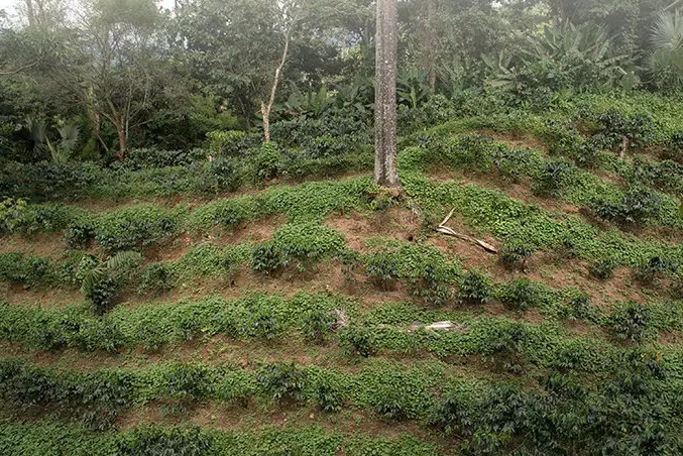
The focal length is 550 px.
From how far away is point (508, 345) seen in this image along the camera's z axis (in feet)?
19.9

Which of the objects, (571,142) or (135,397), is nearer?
(135,397)

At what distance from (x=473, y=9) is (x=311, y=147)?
600 cm

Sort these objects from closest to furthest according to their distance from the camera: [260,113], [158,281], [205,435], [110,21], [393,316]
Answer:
[205,435] < [393,316] < [158,281] < [110,21] < [260,113]

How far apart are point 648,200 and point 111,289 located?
813 cm

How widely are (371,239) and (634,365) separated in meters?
3.67

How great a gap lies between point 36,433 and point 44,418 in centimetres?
24

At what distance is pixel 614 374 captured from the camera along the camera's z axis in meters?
5.94

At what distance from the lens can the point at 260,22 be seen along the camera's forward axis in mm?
13100

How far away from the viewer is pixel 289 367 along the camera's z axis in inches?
240

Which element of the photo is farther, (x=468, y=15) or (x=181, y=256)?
(x=468, y=15)

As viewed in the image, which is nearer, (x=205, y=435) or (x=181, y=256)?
(x=205, y=435)

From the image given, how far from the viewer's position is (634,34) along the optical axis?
12.7 metres

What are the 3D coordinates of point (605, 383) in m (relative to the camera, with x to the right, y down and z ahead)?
(2.71, 1.60, 5.58)

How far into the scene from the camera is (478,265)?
25.0 feet

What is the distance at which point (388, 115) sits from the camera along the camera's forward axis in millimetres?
8301

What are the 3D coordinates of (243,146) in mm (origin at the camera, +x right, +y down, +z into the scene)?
(-2036, -1700, 11669)

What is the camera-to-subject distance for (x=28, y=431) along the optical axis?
21.3ft

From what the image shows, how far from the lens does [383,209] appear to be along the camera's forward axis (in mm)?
8249

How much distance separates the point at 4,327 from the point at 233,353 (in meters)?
3.96

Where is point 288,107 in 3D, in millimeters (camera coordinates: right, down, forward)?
(-1310, -2978, 13712)

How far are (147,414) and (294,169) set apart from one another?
4.67m

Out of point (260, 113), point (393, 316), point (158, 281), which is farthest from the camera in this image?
point (260, 113)
